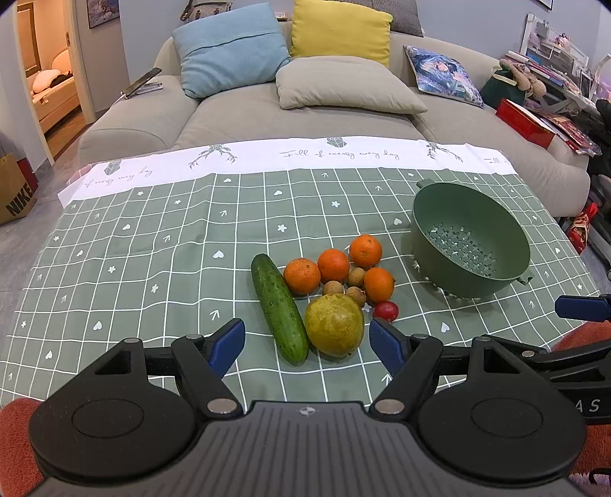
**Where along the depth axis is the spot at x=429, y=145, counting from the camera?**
The spot at x=429, y=145 sits about 67.0 cm away.

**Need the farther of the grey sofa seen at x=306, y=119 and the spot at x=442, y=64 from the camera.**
The spot at x=442, y=64 is the more distant one.

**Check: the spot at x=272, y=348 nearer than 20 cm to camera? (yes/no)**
no

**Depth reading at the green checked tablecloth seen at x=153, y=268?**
The green checked tablecloth seen at x=153, y=268 sits about 37.6 cm away.

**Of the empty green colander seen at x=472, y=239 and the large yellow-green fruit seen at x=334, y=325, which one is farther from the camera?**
Looks like the empty green colander.

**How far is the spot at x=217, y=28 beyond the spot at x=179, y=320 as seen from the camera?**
I'd say 51.3 cm.

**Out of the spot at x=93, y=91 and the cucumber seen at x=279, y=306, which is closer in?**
The cucumber seen at x=279, y=306 is closest.

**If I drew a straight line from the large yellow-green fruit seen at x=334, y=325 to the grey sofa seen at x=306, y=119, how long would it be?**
Just about 62.2 cm.

